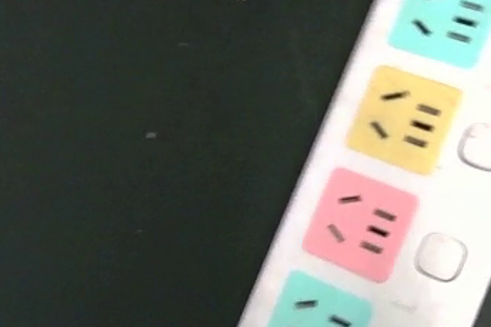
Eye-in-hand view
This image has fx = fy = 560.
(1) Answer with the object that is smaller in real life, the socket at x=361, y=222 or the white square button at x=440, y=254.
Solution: white square button
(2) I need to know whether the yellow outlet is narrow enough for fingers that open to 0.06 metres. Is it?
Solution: Yes.
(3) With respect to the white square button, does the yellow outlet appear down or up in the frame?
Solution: up
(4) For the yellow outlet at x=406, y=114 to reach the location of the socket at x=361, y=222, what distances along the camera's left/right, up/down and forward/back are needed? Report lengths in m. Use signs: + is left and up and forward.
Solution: (0.016, -0.039, -0.001)
